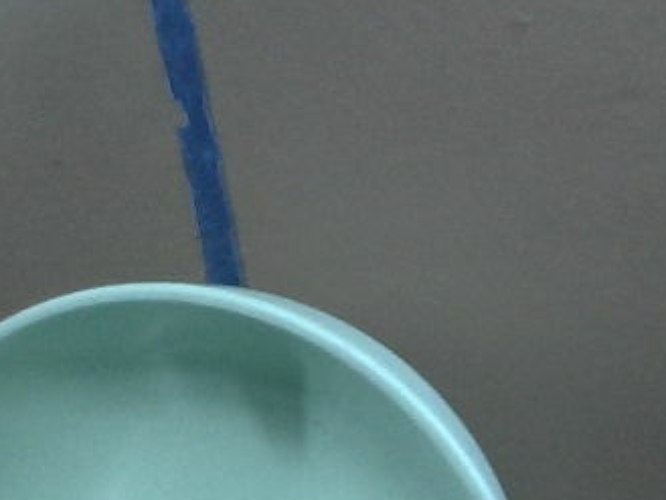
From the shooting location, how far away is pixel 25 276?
24.0cm

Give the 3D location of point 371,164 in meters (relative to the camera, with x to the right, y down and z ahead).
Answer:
(0.009, -0.019, 0.209)

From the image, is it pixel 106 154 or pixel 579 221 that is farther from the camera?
pixel 106 154

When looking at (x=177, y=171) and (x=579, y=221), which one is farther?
(x=177, y=171)

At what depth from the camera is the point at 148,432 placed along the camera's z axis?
0.713 feet

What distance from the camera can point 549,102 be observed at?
19.6 cm

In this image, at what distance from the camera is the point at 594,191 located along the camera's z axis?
0.196m

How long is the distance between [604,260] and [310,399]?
0.070 meters

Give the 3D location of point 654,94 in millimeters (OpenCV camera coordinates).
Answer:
(67, -32, 189)

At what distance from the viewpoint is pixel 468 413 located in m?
0.211

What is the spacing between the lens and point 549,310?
0.665 feet

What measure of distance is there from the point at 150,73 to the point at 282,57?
0.033m

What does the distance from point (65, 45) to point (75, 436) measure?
9.1 cm

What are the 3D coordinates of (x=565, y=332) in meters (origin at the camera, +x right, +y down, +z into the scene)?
(0.051, 0.018, 0.202)

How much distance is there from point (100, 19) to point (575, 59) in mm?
112

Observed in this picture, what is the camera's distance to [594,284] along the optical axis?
0.199m

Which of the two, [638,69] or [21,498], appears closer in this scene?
[638,69]

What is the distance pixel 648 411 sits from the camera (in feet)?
0.655

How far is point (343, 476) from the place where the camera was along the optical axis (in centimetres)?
21.0

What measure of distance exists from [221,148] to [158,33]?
3.1 cm

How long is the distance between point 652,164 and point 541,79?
3.0cm
